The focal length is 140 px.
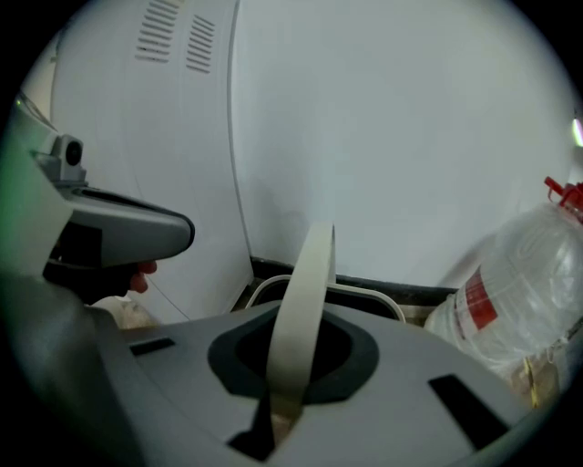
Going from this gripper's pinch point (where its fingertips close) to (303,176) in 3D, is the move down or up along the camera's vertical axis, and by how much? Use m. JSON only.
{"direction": "up", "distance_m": 0.163}

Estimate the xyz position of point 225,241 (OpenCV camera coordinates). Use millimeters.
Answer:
(-162, 19, 300)

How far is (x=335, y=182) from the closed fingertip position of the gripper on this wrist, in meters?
0.220

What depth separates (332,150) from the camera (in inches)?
8.50

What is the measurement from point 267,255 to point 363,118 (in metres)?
0.396

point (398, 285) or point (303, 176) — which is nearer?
point (303, 176)

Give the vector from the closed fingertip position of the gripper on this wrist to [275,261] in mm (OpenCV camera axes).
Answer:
(-51, 32, 298)

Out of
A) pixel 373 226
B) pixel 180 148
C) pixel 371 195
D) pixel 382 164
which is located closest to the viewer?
pixel 180 148

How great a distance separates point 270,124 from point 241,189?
157 millimetres

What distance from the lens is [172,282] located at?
0.609ft

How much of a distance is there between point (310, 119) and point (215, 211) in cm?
24.8

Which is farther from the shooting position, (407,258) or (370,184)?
(407,258)

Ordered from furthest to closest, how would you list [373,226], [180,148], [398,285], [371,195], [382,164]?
[398,285], [373,226], [371,195], [382,164], [180,148]

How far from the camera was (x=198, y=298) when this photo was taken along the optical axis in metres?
0.244

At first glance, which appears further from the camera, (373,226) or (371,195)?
(373,226)

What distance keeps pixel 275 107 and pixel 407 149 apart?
0.244 meters

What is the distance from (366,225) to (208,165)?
33.2cm

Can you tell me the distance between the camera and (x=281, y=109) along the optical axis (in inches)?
7.77

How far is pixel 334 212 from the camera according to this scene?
278 millimetres

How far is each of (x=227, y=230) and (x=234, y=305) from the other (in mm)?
240

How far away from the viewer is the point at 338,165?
227mm

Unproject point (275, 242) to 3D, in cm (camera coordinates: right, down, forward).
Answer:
(-5.2, 2.5, 36.6)

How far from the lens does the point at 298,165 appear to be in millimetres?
247

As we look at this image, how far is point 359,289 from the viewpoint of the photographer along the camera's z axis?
226mm

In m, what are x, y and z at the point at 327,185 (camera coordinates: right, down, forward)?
(0.063, -0.091, 0.253)

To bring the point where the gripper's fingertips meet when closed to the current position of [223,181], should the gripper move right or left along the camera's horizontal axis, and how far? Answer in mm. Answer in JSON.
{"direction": "left", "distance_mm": 138}

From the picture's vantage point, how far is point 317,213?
29.0 cm
